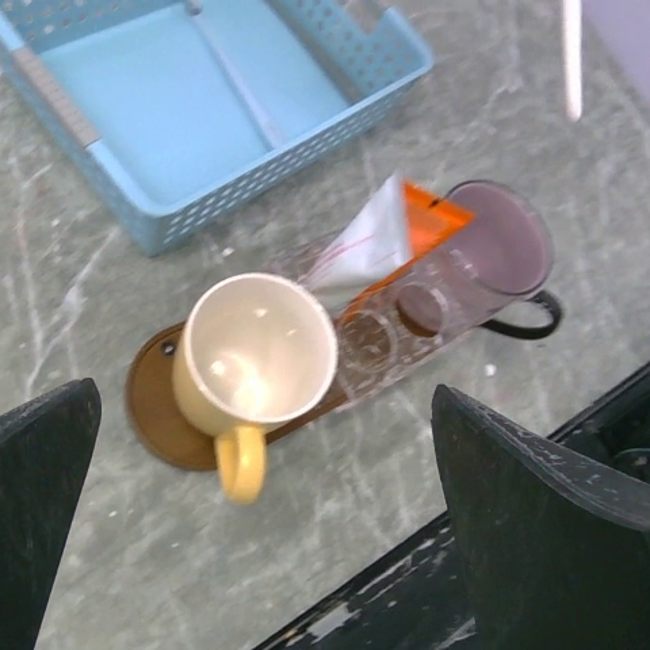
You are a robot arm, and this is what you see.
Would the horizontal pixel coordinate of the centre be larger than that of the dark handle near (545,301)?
no
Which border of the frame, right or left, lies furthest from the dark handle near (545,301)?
left
